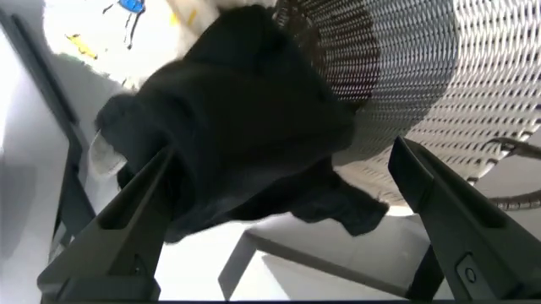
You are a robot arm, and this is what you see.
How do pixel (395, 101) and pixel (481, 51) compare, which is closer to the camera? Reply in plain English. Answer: Out of pixel (395, 101) and pixel (481, 51), closest to the camera is pixel (481, 51).
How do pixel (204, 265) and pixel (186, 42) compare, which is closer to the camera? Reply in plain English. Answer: Out of pixel (204, 265) and pixel (186, 42), closest to the camera is pixel (186, 42).
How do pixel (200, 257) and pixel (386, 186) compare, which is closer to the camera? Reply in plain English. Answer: Out of pixel (200, 257) and pixel (386, 186), closest to the camera is pixel (386, 186).
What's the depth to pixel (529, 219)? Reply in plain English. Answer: The distance from the camera to pixel (529, 219) is 72.8 centimetres.
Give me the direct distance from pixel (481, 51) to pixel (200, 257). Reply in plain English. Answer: Taking depth into account, pixel (481, 51) and pixel (200, 257) are 71.8 centimetres apart.
